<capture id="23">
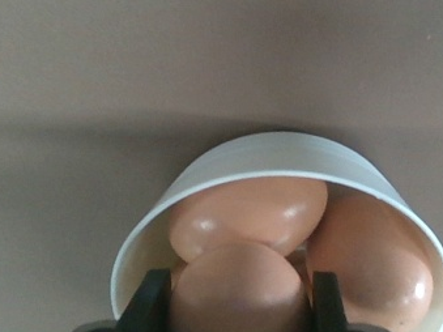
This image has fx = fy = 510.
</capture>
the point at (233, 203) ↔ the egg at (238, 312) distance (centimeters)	3.8
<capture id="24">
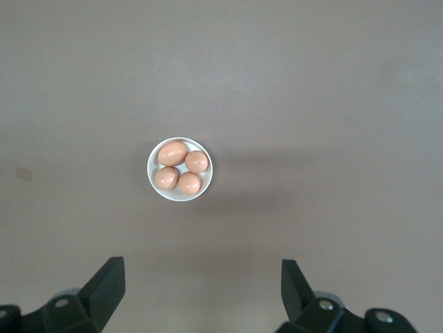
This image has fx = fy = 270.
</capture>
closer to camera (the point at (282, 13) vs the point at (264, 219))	point at (282, 13)
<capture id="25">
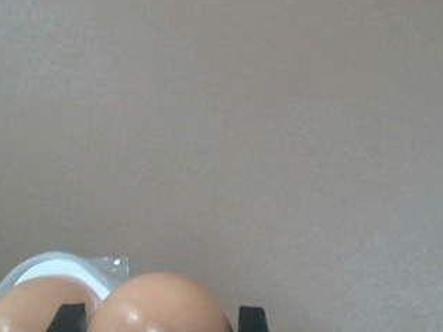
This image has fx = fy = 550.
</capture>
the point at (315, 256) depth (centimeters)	22.5
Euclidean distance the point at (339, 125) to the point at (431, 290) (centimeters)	7.6
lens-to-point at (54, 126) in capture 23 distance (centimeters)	19.9
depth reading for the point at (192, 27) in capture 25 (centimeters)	27.0
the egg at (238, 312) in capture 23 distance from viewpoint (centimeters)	13.4
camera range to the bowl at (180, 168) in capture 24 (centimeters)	52.0
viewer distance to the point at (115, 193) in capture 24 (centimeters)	54.2
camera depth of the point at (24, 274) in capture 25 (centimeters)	20.6
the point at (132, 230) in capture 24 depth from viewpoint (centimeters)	55.8
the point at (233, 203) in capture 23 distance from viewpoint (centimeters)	16.2
